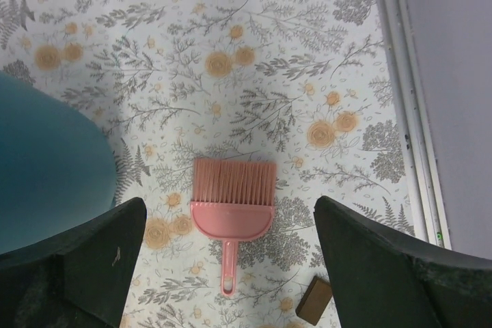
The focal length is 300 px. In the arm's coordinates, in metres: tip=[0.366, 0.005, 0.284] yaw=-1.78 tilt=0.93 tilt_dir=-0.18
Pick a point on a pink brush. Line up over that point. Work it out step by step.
Pink brush: at (235, 184)
Going straight down, the gripper lands at: (239, 190)
Offset right in the picture ≈ -0.006 m
Offset up in the picture ≈ 0.008 m
Picture right, in the arm's axes = (cos(yaw), sin(yaw)) = (cos(-1.78), sin(-1.78)) = (-0.208, -0.978)
Picture up, in the arm's axes = (-sin(yaw), cos(yaw)) = (0.978, -0.208)
Move = offset right * picture right + offset up * picture up = -0.006 * (-0.208, -0.978) + 0.008 * (0.978, -0.208) = (0.009, 0.004) m
Goal = tip + move = (0.366, 0.005) + (0.009, 0.004) = (0.375, 0.009) m
Distance to move = sqrt(0.009^2 + 0.004^2) = 0.010 m
Lined up before the move (within 0.02 m)? 0.010 < 0.02, so yes
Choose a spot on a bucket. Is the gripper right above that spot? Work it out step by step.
Bucket: at (28, 165)
Going straight down, the gripper lands at: (239, 190)
Offset right in the picture ≈ -0.148 m
Offset up in the picture ≈ 0.023 m
Picture right, in the arm's axes = (cos(yaw), sin(yaw)) = (cos(-1.78), sin(-1.78)) = (-0.208, -0.978)
Picture up, in the arm's axes = (-sin(yaw), cos(yaw)) = (0.978, -0.208)
Move = offset right * picture right + offset up * picture up = -0.148 * (-0.208, -0.978) + 0.023 * (0.978, -0.208) = (0.053, 0.140) m
Goal = tip + move = (0.366, 0.005) + (0.053, 0.140) = (0.419, 0.145) m
Distance to move = sqrt(0.053^2 + 0.140^2) = 0.150 m
Lined up (within 0.02 m)? 0.150 >= 0.02, so no
